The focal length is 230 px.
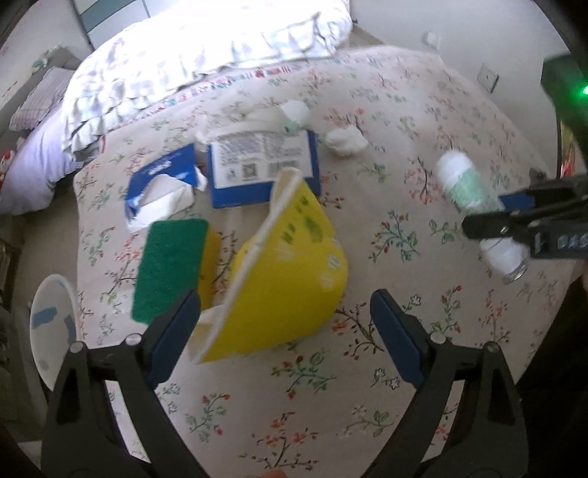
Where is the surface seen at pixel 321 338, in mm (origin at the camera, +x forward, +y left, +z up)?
(145, -25, -74)

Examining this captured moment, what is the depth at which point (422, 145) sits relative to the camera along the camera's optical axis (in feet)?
0.703

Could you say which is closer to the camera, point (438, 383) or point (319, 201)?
point (438, 383)

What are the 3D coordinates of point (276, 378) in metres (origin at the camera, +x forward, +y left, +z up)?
(0.134, 0.006, -0.102)

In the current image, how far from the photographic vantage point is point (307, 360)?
0.452ft

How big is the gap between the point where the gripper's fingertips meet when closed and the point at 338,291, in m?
0.034

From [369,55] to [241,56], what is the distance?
0.272m

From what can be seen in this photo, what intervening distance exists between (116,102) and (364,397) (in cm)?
55.5

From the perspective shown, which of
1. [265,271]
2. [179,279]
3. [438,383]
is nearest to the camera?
[438,383]

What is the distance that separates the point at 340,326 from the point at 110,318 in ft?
0.697

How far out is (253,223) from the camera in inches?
7.56

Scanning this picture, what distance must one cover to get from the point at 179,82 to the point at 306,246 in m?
0.358

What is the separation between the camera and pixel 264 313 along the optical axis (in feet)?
0.360

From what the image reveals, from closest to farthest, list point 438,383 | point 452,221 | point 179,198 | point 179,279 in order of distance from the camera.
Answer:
point 438,383 < point 179,279 < point 452,221 < point 179,198

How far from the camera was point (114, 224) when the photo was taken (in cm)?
21.2

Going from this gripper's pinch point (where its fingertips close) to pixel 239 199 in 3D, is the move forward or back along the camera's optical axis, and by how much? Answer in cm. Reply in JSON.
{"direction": "forward", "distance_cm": 4.8}

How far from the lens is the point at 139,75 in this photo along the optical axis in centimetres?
26.6

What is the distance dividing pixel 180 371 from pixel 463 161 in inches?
10.87

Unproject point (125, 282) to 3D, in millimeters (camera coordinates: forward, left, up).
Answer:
(177, 156, -50)

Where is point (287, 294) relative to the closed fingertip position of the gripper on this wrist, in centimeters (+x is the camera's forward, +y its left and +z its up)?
(-1.6, -0.1, 0.2)

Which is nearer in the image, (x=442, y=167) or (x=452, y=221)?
(x=442, y=167)

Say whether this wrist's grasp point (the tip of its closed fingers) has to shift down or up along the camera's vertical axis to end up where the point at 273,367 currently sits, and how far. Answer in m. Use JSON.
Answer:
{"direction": "down", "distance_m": 0.060}

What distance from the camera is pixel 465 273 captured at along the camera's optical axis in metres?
0.147

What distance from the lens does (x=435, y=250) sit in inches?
6.32

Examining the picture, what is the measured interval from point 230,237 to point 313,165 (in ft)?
0.298

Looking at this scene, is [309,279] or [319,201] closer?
[309,279]

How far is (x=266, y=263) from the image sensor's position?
0.106 meters
